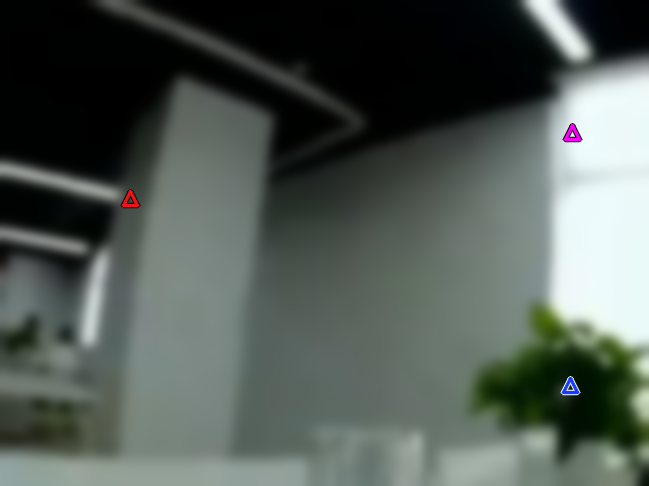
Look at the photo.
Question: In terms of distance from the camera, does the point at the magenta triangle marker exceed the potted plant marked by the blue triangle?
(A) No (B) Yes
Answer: B

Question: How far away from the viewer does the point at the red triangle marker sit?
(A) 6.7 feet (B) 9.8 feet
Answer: B

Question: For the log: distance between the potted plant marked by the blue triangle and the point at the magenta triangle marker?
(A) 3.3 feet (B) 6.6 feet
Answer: B

